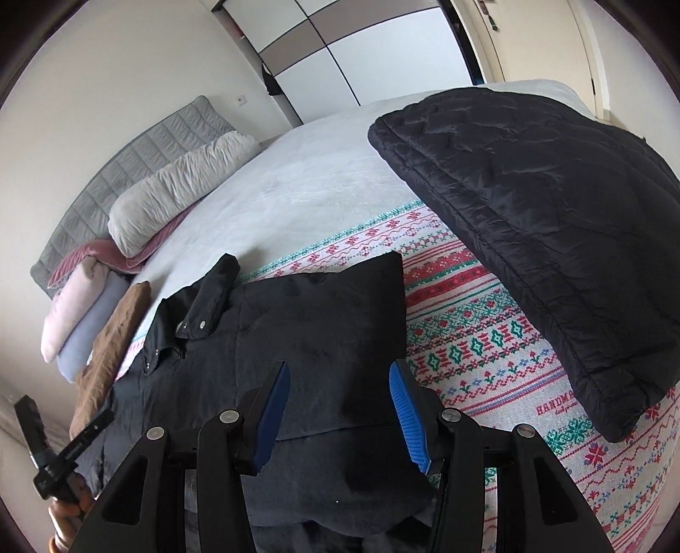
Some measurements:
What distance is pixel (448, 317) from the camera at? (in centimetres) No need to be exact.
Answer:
20
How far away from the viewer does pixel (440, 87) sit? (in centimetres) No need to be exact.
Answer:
118
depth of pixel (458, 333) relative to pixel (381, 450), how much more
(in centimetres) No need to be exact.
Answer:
6
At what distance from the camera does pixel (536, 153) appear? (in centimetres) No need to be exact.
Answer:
17
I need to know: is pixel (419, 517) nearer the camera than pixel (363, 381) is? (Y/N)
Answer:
Y.
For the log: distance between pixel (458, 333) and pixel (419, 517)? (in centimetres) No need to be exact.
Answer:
14
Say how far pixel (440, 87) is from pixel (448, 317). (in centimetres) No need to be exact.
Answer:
177
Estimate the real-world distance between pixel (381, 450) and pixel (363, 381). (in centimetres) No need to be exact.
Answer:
5
